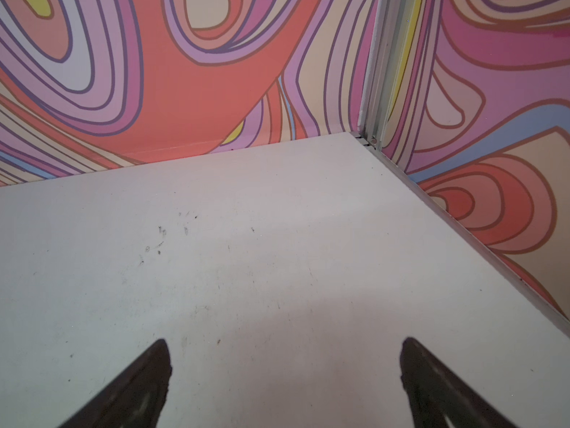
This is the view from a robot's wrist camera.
> I need to know which is nearer the camera, the spot at pixel column 293, row 19 or the spot at pixel column 525, row 280.
[A] the spot at pixel column 525, row 280 [B] the spot at pixel column 293, row 19
A
> Give me the depth of the spot at pixel column 498, row 116.
[A] 5.5 inches [B] 19.1 inches [C] 10.3 inches
C
> Roughly how much farther back than the spot at pixel column 472, row 142 is the spot at pixel column 83, row 162?
[A] 3.6 inches [B] 2.3 inches
A
> What depth does the camera see the spot at pixel column 431, row 99 at?
[A] 9.1 inches [B] 13.3 inches
B
> What's the range from the camera to the spot at pixel column 242, row 14?
[A] 24.9 inches [B] 13.1 inches [C] 6.9 inches [D] 47.3 inches
B
